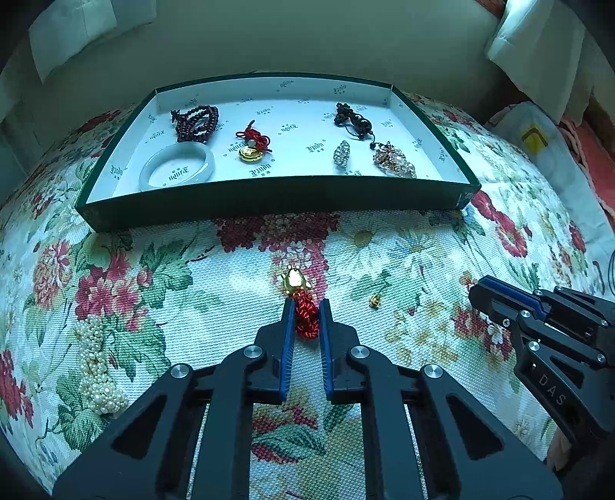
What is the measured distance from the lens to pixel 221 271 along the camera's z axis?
0.449 feet

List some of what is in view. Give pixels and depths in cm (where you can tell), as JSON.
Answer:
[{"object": "pearl cluster strand", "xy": [96, 365]}, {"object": "white bangle", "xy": [177, 166]}, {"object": "gold charm", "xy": [294, 279], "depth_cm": 13.5}, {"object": "red-and-gold charm", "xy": [253, 146], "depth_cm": 18.1}, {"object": "green box tray", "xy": [276, 200], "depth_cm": 14.8}]

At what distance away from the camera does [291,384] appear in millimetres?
108

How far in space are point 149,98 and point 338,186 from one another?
27.0 cm

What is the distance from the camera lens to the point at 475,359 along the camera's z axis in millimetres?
120

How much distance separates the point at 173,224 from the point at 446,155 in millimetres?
255

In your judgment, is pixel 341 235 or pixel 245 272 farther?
pixel 341 235

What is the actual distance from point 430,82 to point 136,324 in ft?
2.396

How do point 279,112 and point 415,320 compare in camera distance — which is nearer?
point 415,320

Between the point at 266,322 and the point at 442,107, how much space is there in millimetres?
563

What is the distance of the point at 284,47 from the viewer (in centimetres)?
34.7

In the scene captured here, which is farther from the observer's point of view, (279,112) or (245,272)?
(279,112)

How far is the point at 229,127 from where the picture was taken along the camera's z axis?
214 mm

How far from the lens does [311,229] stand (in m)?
0.160

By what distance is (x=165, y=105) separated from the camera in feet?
0.755

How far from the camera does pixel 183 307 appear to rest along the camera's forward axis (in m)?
0.122

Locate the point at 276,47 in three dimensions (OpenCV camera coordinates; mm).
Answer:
(-61, -402, 343)

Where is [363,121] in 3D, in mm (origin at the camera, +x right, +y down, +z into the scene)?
(60, -135, 221)
